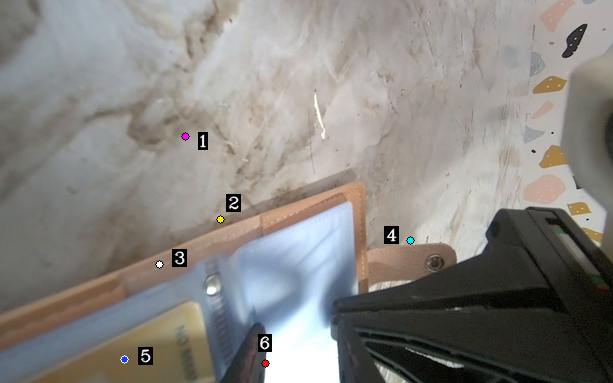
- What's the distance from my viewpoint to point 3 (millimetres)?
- 71 mm
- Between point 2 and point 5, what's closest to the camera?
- point 5
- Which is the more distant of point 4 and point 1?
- point 4
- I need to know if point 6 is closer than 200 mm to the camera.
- yes
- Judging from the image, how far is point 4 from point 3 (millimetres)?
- 163 mm
